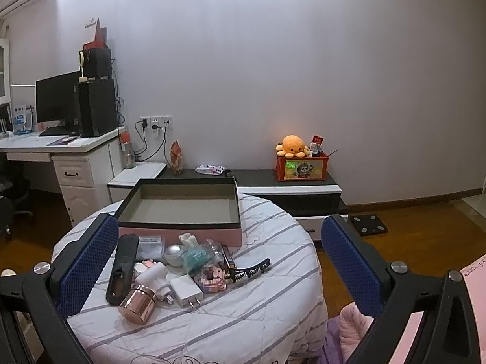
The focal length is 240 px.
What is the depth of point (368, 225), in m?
1.532
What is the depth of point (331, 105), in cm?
157.5
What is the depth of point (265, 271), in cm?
39.8
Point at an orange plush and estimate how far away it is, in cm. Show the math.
Pixel: (291, 147)
Edges: (275, 147), (306, 146)
Apparent span = √((306 - 275)² + (147 - 146)²) = 31 px
Actual span ≈ 19.9 cm
Distance from the camera = focal length · actual span / apparent span = 240 · 19.9 / 31 = 154.1 cm
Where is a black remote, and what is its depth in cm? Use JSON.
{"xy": [121, 280], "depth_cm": 34.8}
